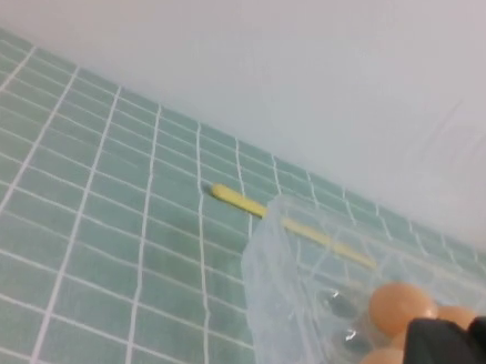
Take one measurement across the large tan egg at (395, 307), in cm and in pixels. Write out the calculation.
Actual size ≈ 4.7 cm
Edge pixels: (371, 319), (425, 294)
Size in the image = √((425 − 371)² + (319 − 294)²) = 60 px
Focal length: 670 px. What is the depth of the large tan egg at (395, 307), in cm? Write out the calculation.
Distance = focal length × actual size / size in the image = 670 × 4.7 / 60 = 52.5 cm
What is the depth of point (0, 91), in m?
0.628
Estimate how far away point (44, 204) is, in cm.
48.8
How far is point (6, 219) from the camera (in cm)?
44.9
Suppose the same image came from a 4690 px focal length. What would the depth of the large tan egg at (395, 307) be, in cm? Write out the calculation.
Distance = focal length × actual size / size in the image = 4690 × 4.7 / 60 = 367.4 cm
